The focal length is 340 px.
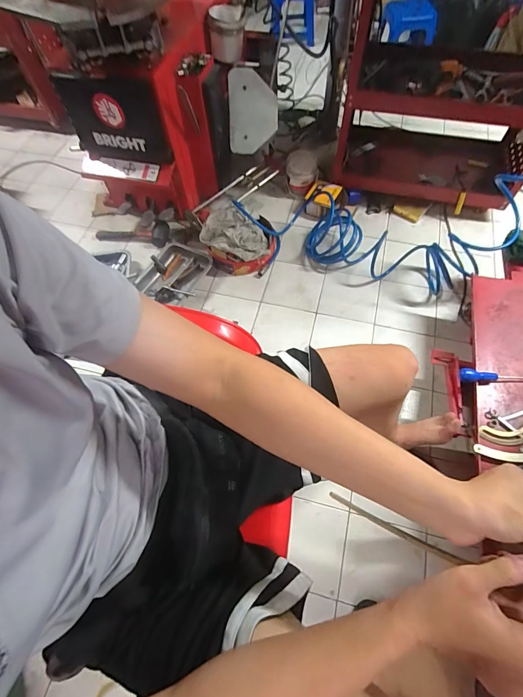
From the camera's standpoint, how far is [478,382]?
870mm

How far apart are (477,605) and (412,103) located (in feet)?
4.098

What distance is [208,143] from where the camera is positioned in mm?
1147

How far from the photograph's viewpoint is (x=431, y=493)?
1.002 feet

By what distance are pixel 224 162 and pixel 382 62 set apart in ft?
2.061

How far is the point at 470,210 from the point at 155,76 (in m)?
1.158

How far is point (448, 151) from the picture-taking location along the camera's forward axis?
138.1cm

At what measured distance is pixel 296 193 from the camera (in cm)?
141.3

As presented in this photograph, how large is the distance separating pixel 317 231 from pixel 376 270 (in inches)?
10.73

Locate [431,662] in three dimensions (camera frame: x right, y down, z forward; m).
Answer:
(0.232, 0.429, 0.468)

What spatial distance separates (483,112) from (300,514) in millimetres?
1259

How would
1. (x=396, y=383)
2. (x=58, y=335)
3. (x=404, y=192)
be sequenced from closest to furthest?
(x=58, y=335) → (x=396, y=383) → (x=404, y=192)

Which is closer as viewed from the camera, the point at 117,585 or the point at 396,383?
the point at 117,585

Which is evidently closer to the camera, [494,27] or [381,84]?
[381,84]

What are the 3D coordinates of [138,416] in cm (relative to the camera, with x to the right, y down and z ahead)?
(-17.2, 9.4, 47.8)

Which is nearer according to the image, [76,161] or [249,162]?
[249,162]

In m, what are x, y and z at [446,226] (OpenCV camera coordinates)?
(0.716, -0.474, 1.329)

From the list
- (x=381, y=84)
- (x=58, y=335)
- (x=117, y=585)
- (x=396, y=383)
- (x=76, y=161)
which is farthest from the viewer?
(x=76, y=161)

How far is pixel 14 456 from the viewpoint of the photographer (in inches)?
9.70

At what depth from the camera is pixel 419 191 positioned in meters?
1.314

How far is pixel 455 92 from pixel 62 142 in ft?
5.098

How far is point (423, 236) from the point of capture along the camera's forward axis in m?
1.350

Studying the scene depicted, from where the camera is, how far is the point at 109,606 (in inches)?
15.46
